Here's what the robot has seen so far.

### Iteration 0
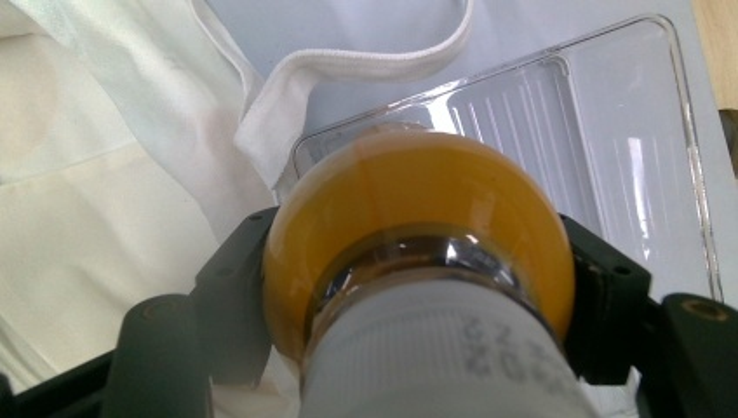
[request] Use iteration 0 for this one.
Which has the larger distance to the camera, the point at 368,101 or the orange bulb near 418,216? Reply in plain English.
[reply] Of the point at 368,101 and the orange bulb near 418,216, the more remote from the camera is the point at 368,101.
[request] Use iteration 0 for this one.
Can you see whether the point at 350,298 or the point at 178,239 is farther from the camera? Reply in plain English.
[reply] Of the point at 350,298 and the point at 178,239, the more remote from the camera is the point at 178,239.

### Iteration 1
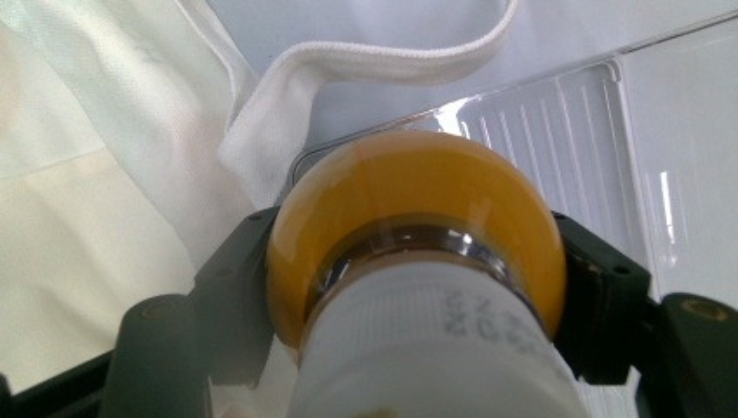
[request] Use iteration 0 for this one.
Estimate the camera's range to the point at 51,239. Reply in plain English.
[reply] Measured from the camera, the point at 51,239 is 23.6cm away.
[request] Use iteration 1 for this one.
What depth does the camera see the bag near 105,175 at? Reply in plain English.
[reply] The photo places the bag near 105,175 at a depth of 20.3cm.
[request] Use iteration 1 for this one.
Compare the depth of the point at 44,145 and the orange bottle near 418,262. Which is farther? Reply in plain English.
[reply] As for the point at 44,145 and the orange bottle near 418,262, the farther away is the point at 44,145.
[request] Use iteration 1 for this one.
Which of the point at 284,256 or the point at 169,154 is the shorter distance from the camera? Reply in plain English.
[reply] In the comparison between the point at 284,256 and the point at 169,154, the closer to the camera is the point at 284,256.
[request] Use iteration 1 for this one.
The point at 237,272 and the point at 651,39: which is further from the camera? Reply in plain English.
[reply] Comparing the point at 237,272 with the point at 651,39, the object at greater depth is the point at 651,39.
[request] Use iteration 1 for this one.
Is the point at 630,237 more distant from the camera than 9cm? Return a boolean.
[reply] True
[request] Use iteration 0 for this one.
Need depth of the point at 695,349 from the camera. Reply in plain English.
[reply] From where the picture was taken, the point at 695,349 is about 5.9cm away.
